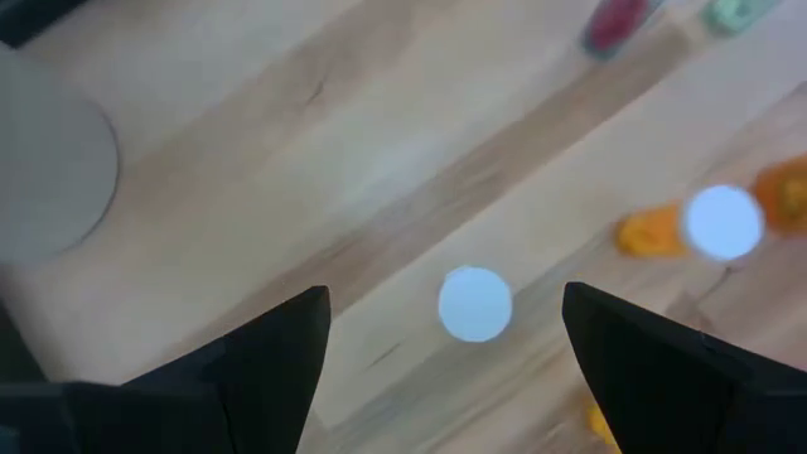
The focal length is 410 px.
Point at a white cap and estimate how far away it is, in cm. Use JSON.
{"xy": [474, 308], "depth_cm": 15.8}
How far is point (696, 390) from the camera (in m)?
0.062
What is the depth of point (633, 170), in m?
0.210
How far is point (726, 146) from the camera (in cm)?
20.9
